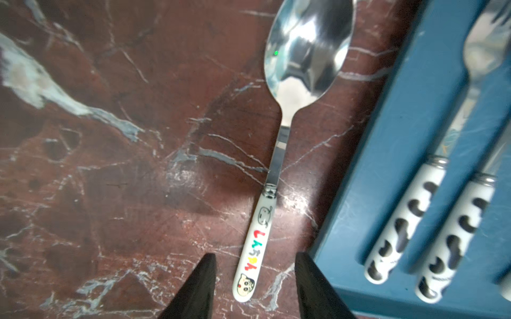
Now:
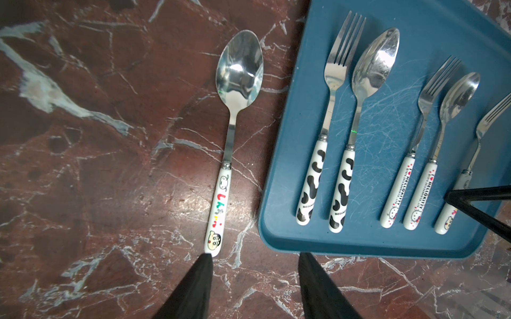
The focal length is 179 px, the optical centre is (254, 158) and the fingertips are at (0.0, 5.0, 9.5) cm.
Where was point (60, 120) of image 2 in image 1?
[54, 118]
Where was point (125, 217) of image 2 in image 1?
[139, 240]
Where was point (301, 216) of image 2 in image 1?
[375, 273]
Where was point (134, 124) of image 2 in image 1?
[145, 126]
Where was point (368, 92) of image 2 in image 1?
out of view
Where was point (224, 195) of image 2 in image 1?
[264, 232]
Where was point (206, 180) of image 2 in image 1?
[240, 205]
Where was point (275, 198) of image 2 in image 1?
[336, 239]
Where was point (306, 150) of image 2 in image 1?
[400, 176]
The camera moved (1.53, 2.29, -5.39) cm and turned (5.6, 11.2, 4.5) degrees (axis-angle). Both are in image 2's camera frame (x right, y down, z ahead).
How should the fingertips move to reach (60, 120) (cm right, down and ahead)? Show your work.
In image 1: (54, 118)
Lens distortion: small
With the camera's turn undone = (54, 118) rotated by (-5.6, -11.2, -4.5) degrees = (-47, 149)
Disparity in x = -47 − 60 = -107 px
Pixels from centre = -47 − 254 = -301 px
Depth = (focal length × move right − pixels from centre × move ahead) / disparity = (179 × 1.53 − (-301) × (-5.39)) / (-107) = (273.87 − 1622.39) / (-107) = -1348.52 / (-107) = 12.6 cm
Right of the camera ≈ -13.7 cm
Down from the camera ≈ -2.5 cm
Offset = (right, down, depth) − fingertips = (-13.7, -2.5, 12.6) − (0.0, 5.0, 9.5) = (-13.7, -7.5, 3.1) cm
Would closing now pinch that exact spot? no
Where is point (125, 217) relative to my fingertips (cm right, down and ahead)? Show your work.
In image 1: (139, 240)
Lens distortion: small
With the camera's turn undone = (139, 240) rotated by (-5.6, -11.2, -4.5) degrees = (82, 291)
Disparity in y = 291 − 217 = 74 px
Pixels from centre = 291 − 158 = 133 px
Depth = (focal length × move down − pixels from centre × move ahead) / disparity = (179 × 2.29 − 133 × (-5.39)) / 74 = (409.91 − (-716.87)) / 74 = 1126.78 / 74 = 15.2 cm
Right of the camera ≈ -11.0 cm
Down from the camera ≈ 4.7 cm
Offset = (right, down, depth) − fingertips = (-11.0, 4.7, 15.2) − (0.0, 5.0, 9.5) = (-11.0, -0.3, 5.7) cm
Would closing now pinch that exact spot? no
